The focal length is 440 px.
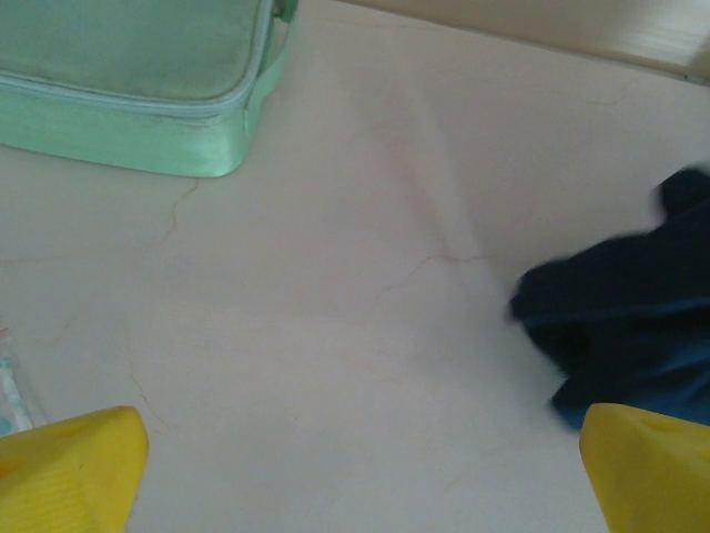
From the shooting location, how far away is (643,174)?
478 mm

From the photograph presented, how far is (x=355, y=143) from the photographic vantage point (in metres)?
0.421

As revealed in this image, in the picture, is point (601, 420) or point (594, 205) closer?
point (601, 420)

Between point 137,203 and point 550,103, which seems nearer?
point 137,203

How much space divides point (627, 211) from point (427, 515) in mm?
361

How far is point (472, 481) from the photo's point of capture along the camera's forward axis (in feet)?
1.090

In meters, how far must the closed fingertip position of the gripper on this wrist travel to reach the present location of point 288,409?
0.250

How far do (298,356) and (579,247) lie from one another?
11.51 inches

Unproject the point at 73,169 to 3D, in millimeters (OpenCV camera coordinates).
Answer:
(-236, -81, 362)

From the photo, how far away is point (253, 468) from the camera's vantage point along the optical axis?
0.309 meters

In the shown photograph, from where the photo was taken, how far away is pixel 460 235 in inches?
16.00

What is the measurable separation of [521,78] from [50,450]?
1.786 feet

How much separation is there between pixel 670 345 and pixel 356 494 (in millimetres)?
227

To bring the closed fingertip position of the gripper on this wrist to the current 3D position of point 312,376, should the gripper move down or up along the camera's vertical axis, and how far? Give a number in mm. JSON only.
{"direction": "down", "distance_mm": 51}

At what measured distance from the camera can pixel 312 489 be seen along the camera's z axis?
12.25 inches

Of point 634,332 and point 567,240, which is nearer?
point 634,332

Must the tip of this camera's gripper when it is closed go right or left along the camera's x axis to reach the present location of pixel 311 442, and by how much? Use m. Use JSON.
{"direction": "left", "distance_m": 0.034}

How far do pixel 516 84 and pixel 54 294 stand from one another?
1.622ft

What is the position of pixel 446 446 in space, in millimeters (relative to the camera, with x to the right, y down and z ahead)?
(71, 140, 337)

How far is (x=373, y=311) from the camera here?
1.198ft

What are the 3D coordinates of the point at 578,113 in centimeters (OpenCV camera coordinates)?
(25.3, -17.3, 49.2)

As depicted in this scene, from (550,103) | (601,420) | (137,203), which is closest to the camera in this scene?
(601,420)

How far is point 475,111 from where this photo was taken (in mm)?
463

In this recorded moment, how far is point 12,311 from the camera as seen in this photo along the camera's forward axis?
31.6cm

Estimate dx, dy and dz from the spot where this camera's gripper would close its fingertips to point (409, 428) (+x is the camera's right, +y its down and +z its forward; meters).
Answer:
(0.041, 0.091, 0.244)

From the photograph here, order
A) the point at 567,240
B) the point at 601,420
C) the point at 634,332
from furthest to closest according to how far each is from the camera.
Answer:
the point at 567,240 > the point at 634,332 > the point at 601,420
